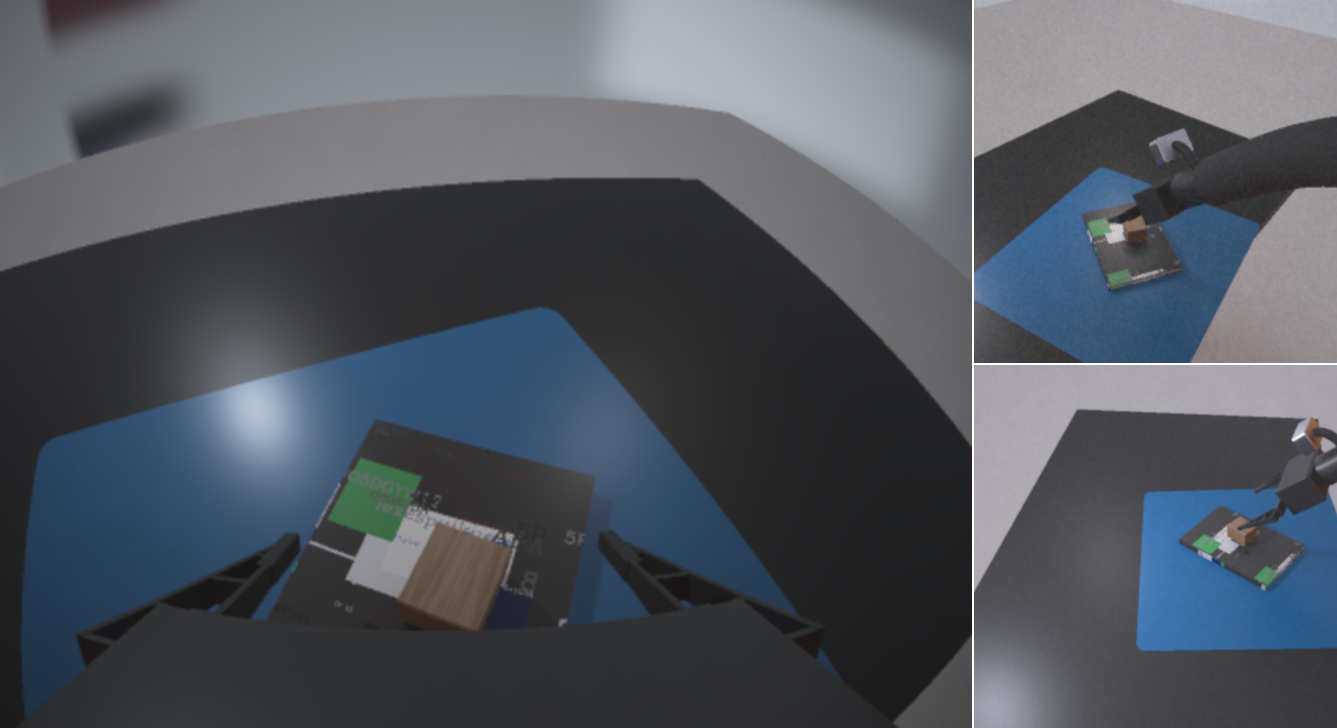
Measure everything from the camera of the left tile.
> What is the depth gap between the gripper fingertips and the book, along the approach direction only?
[a] 10 millimetres [b] 20 millimetres [c] 40 millimetres [d] 82 millimetres
d
> How far does the book sit to either side of the jaws?
[a] right 22 millimetres [b] left 22 millimetres
b
> How far is the block from the end of the gripper fingers?
[a] 76 millimetres [b] 145 millimetres [c] 40 millimetres
c
